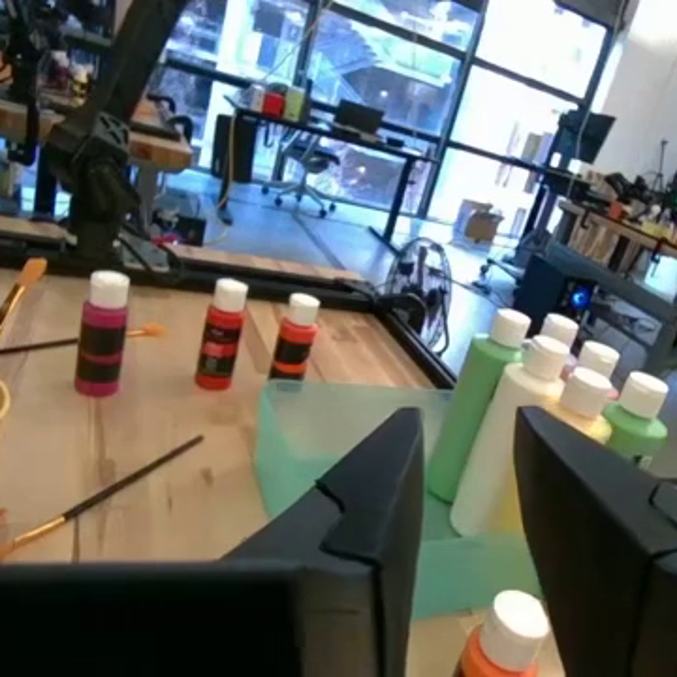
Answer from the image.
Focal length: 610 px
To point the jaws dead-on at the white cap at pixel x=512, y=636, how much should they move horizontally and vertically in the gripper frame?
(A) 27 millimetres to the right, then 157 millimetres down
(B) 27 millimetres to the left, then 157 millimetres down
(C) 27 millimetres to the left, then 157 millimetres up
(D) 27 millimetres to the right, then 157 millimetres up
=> A
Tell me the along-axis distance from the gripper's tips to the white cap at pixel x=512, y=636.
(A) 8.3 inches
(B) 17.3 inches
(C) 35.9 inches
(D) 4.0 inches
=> D
